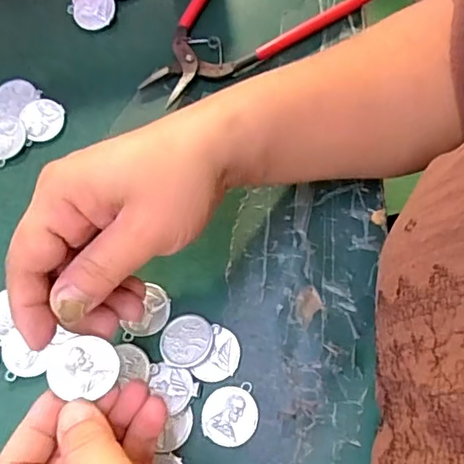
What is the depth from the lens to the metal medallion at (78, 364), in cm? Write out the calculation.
Edge pixels: (46, 368), (120, 368)
Real span parallel to the image plane ≈ 3.3 cm
Apparent span = 120 − 46 = 74 px
Focal length ≈ 540 px
Depth = focal length × real span / apparent span = 540 × 3.3 / 74 = 24.1 cm
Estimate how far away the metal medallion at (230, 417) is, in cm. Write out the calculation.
Edge pixels: (230, 385), (230, 448)
Real span parallel to the image plane ≈ 3.3 cm
Apparent span = 448 − 385 = 63 px
Depth = focal length × real span / apparent span = 540 × 3.3 / 63 = 28.3 cm
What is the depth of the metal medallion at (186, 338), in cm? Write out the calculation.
Edge pixels: (159, 341), (213, 341)
Real span parallel to the image plane ≈ 3.0 cm
Apparent span = 213 − 159 = 54 px
Depth = focal length × real span / apparent span = 540 × 3.0 / 54 = 30.0 cm
